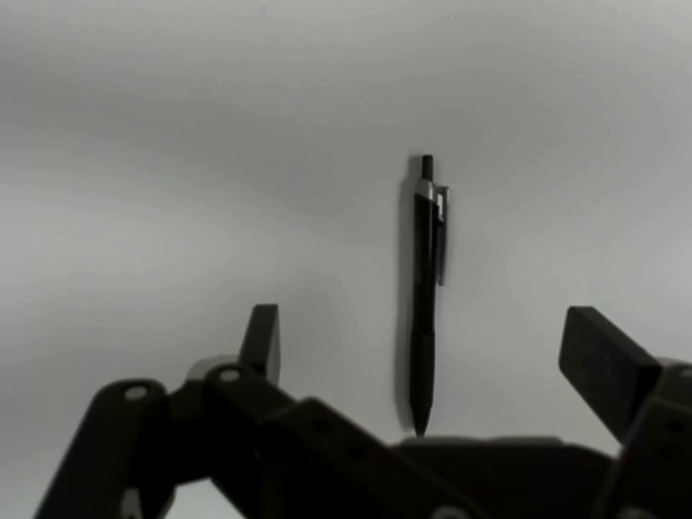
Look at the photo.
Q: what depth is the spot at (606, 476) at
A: About 8.0 centimetres
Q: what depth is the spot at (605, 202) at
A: About 23.1 centimetres
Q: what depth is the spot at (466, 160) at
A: About 22.8 centimetres
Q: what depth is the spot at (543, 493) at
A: About 8.6 centimetres
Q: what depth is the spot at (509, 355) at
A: About 25.5 centimetres
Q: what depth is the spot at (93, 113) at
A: About 22.8 centimetres
